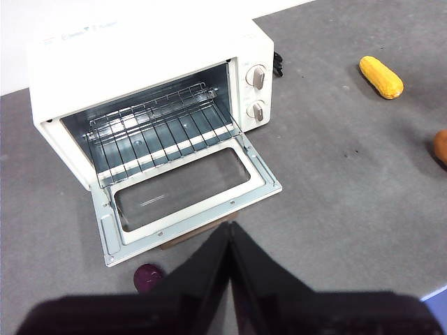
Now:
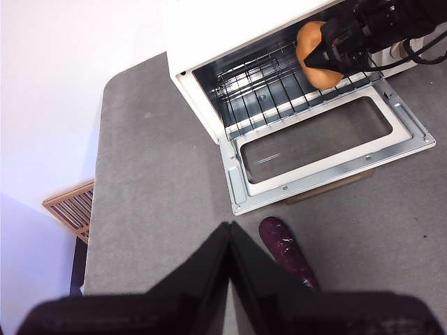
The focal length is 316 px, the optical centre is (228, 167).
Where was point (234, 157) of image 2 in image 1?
[107, 204]
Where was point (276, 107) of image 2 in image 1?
[151, 154]
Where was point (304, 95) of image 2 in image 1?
[177, 144]
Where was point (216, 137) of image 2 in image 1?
[87, 183]
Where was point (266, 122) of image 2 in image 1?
[141, 169]
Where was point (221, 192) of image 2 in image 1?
[92, 241]
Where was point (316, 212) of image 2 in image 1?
[190, 254]
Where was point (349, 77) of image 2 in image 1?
[214, 130]
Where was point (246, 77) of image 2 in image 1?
[120, 122]
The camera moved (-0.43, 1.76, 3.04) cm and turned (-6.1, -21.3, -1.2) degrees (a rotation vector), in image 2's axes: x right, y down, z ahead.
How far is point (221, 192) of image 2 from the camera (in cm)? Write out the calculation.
Match in image 1: (92, 241)
Lens distortion: small
Corrected for the turn = (92, 241) rotated by (6.1, 21.3, 1.2) degrees = (217, 200)
Disparity in y = 200 - 192 = 8 px, too small to triangulate
Depth: about 56.0 cm
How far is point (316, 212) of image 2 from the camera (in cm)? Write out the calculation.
Match in image 1: (190, 254)
Lens distortion: small
Corrected for the turn = (190, 254) rotated by (6.1, 21.3, 1.2) degrees = (307, 220)
Disparity in x = 307 - 316 = -9 px, too small to triangulate
Depth: about 47.7 cm
